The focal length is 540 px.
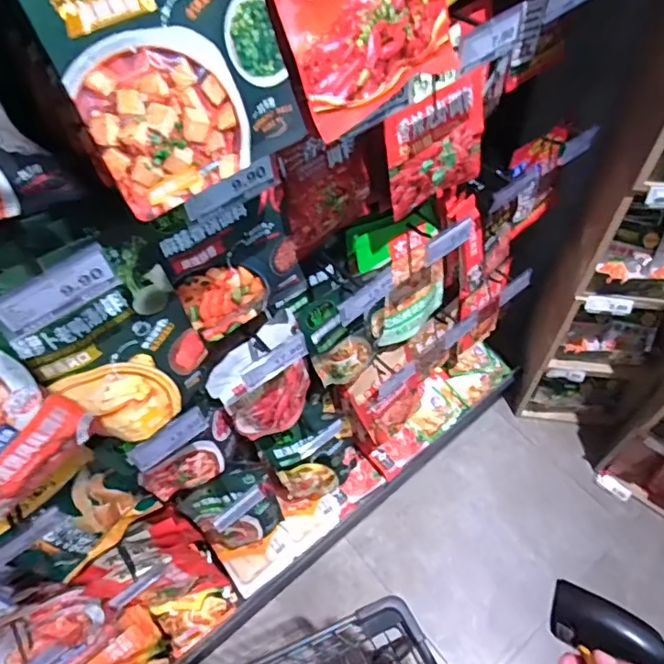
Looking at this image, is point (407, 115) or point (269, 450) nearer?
point (407, 115)

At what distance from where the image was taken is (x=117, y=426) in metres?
0.619

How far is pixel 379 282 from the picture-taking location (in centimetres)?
78.5

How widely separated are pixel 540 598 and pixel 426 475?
40.1 cm

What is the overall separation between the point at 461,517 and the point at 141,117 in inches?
51.35

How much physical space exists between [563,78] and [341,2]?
854 mm

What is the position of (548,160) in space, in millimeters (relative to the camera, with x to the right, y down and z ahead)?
(413, -327, 1019)

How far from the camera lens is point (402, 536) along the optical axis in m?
1.459

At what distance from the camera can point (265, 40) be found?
0.423 meters

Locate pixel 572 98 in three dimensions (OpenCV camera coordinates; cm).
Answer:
(50.3, -48.8, 111.8)

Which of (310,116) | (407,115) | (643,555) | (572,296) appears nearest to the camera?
(310,116)

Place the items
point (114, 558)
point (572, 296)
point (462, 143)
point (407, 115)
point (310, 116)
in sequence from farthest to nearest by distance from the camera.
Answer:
point (572, 296) > point (114, 558) > point (462, 143) > point (407, 115) > point (310, 116)

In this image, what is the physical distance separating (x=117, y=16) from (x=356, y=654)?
0.964 metres

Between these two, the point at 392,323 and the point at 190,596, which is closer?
the point at 392,323

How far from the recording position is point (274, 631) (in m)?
1.354

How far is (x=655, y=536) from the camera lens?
4.363 ft

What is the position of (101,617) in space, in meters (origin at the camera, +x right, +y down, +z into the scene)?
(-0.430, 0.533, 0.998)

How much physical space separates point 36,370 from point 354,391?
2.248 ft

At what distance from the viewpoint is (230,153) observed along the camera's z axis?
17.04 inches

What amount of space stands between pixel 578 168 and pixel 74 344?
1085 millimetres

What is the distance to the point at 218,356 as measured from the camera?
76.8 cm

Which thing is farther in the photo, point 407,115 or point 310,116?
point 407,115

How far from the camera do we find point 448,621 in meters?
1.294
